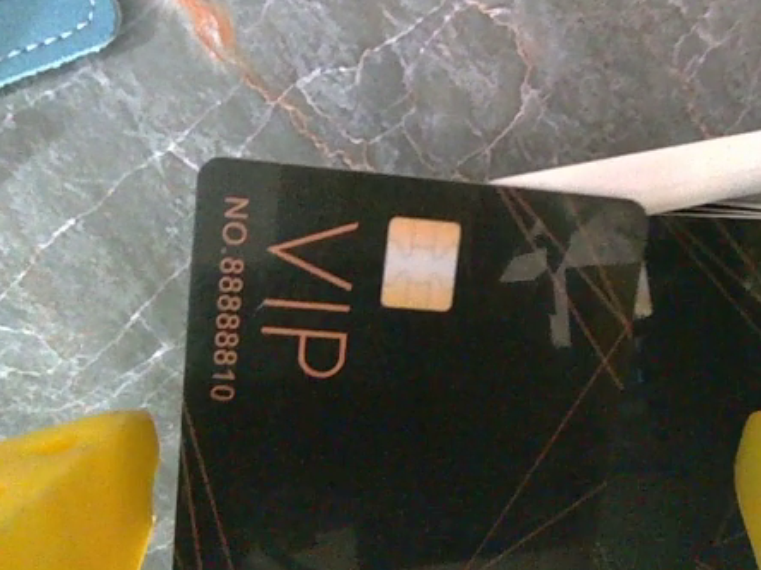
Question: Is a rightward sweep from the image centre the one that risks meeting the card holder at column 59, row 21?
Answer: No

Question: Laying a cloth over one half of the frame, left or right, which half leaves the part of the card holder at column 59, row 21 uncovered?
Answer: Right

